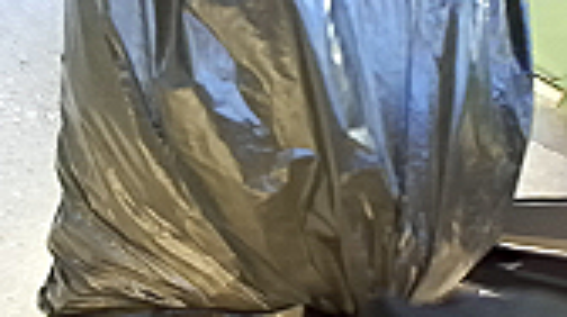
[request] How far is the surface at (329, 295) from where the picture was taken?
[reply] 12.8 centimetres
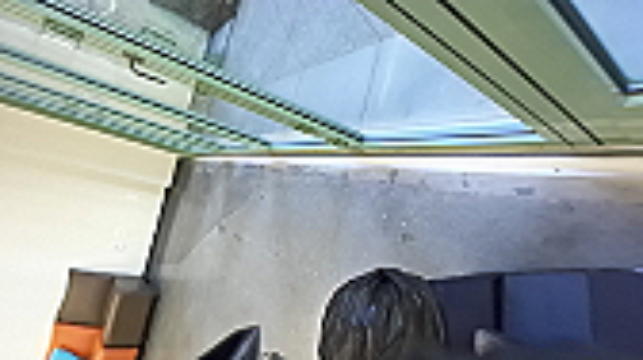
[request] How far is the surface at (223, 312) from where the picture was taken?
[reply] 250.7 centimetres
